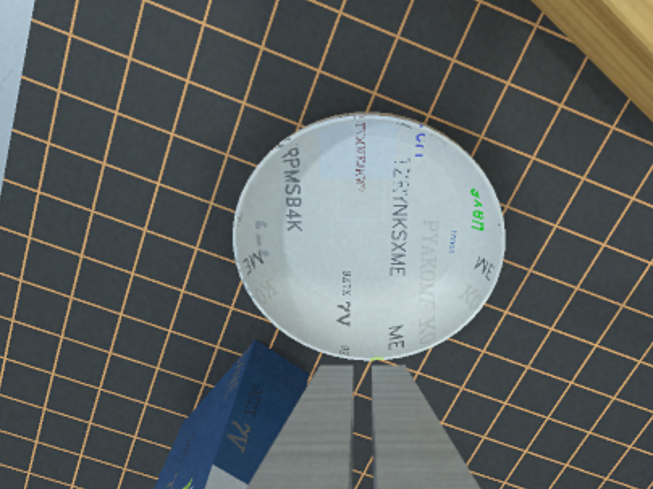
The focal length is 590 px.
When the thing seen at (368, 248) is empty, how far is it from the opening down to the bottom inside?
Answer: 17 millimetres.
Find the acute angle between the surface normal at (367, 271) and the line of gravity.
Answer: 0°.
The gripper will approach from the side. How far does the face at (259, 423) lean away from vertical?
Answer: 0°.
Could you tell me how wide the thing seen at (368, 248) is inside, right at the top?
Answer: 86 millimetres.
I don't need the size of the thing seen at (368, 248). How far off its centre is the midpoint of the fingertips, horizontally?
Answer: 7 millimetres.
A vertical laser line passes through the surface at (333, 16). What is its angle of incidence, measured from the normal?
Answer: 0°.
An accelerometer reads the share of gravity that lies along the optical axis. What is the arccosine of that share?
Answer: 27°.
